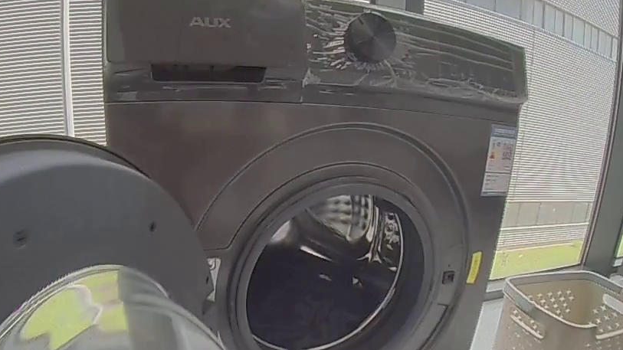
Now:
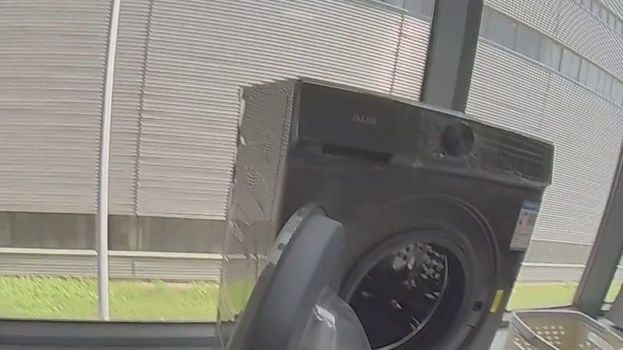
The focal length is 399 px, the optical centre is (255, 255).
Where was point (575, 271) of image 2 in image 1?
[579, 229]
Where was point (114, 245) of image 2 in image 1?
hidden
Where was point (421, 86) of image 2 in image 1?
hidden
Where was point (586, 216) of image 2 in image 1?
[585, 163]
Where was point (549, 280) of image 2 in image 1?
[550, 242]
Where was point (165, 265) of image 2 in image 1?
hidden
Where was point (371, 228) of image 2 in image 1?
[257, 178]
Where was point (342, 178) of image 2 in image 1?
[196, 111]
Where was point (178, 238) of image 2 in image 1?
hidden
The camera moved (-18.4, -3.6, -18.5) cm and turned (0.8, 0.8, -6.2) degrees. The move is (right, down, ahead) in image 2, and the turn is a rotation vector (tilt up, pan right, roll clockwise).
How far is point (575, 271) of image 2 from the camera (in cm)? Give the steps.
In image 1: (579, 229)
Lens distortion: too large to triangulate
Depth by eye ≈ 187.4 cm
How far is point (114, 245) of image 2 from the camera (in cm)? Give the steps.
In image 1: hidden, so can't triangulate
Depth by eye ≈ 121.2 cm
